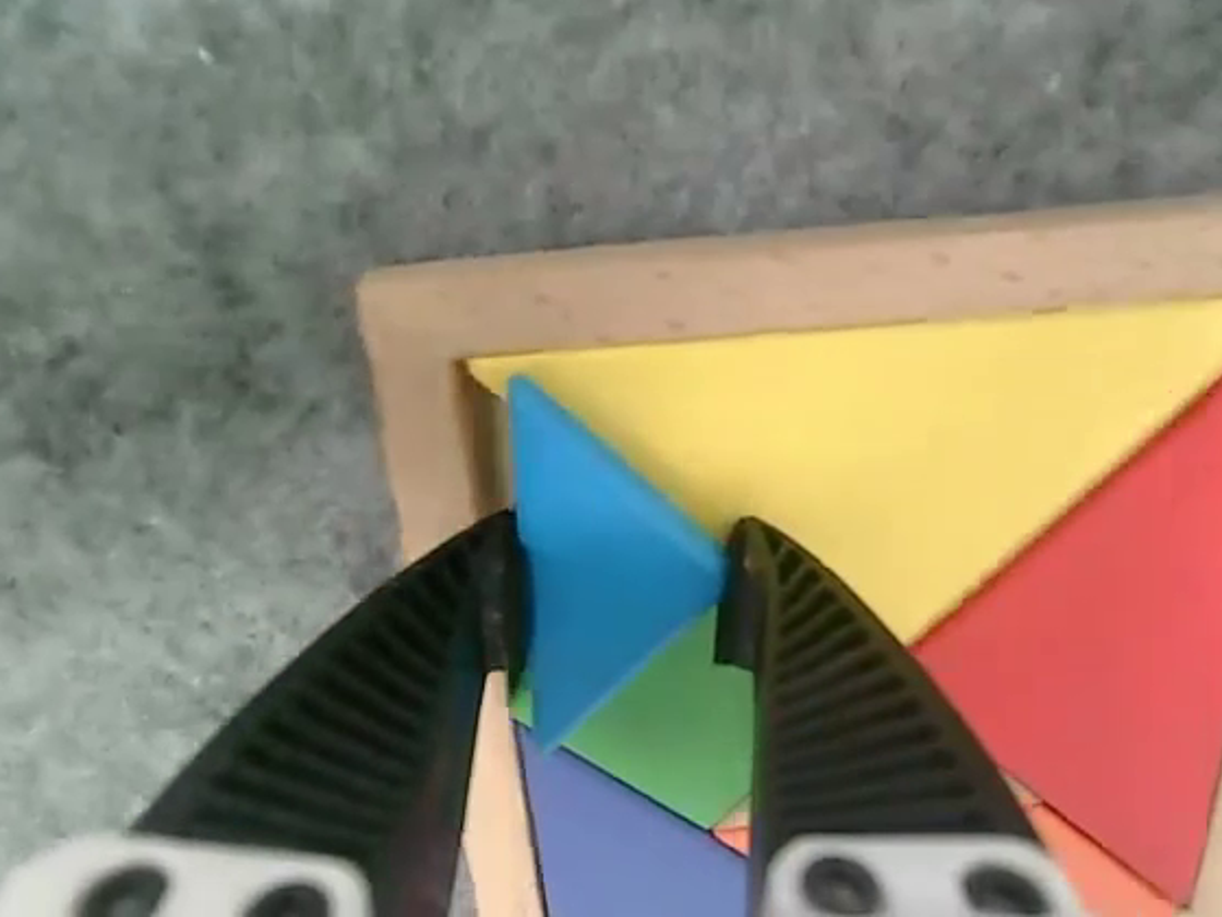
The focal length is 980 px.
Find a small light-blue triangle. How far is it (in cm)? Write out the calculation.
Pixel: (581, 492)
Edges: (524, 563), (718, 547)
Apparent size = √((718 - 524)² + (563 - 547)²) = 195 px
Actual size ≈ 2.3 cm
Distance from the camera = focal length · actual size / apparent size = 980 · 2.3 / 195 = 11.6 cm
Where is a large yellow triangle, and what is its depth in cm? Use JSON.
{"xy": [897, 426], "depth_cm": 12.0}
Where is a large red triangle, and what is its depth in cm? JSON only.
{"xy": [1159, 614], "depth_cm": 13.1}
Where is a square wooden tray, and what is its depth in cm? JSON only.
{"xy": [413, 396], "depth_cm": 11.9}
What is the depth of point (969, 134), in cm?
11.3
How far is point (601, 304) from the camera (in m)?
0.11
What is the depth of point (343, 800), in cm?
8.1
